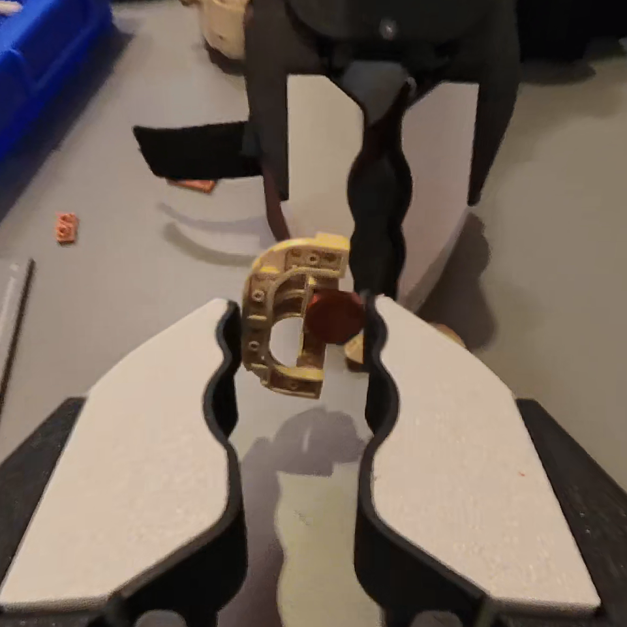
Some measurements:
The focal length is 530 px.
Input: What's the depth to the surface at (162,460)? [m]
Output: 0.078
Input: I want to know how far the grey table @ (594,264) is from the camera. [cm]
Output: 23.6
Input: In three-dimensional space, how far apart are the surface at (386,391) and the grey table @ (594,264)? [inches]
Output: 7.2
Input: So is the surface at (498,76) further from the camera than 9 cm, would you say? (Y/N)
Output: Y.
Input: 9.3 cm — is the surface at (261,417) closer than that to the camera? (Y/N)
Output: N.
